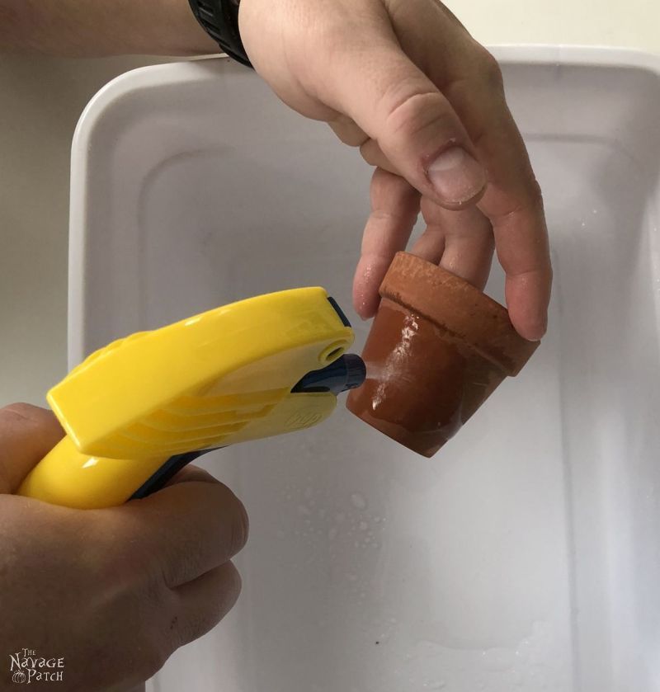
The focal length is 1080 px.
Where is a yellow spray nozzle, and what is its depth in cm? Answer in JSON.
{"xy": [191, 394], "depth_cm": 28.0}
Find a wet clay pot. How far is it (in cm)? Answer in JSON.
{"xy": [432, 355], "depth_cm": 37.6}
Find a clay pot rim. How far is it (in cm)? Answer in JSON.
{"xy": [457, 311], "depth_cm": 36.8}
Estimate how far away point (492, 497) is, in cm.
48.0
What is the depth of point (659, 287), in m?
0.418
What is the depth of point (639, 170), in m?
0.428
